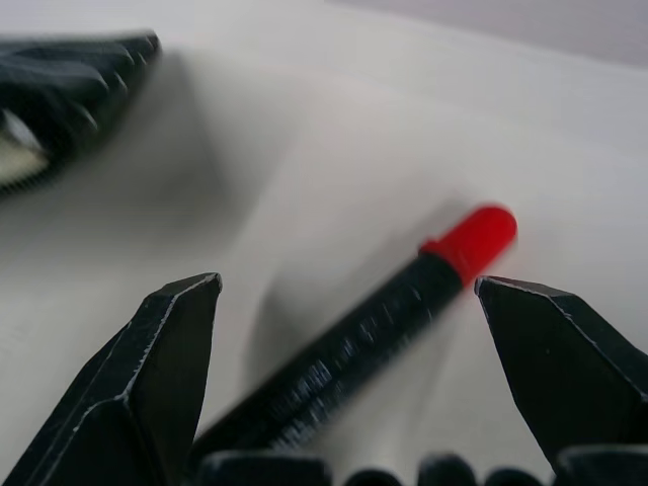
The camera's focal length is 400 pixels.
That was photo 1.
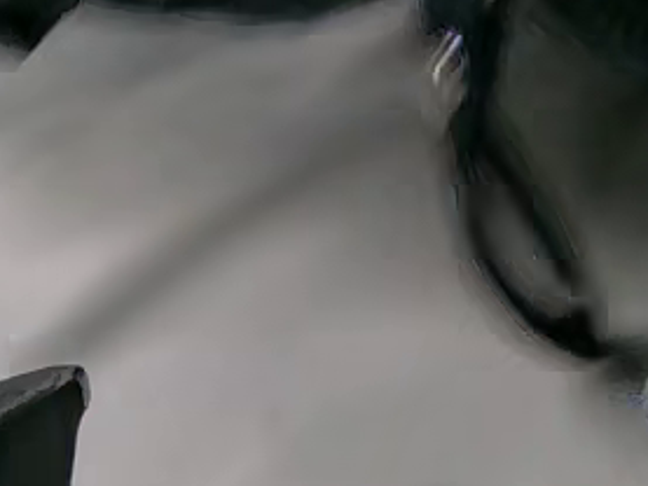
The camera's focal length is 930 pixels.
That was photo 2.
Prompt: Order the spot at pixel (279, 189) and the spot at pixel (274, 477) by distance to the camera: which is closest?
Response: the spot at pixel (274, 477)

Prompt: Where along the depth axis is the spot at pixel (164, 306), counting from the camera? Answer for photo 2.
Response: 6.8in

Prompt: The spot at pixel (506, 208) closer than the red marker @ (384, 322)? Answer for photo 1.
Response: nope

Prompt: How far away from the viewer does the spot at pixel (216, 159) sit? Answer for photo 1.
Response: 6.4in

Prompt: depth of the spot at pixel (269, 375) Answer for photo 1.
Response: 4.7in

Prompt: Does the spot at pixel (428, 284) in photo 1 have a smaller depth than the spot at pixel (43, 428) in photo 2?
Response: nope

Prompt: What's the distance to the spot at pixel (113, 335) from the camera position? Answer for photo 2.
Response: 6.7in

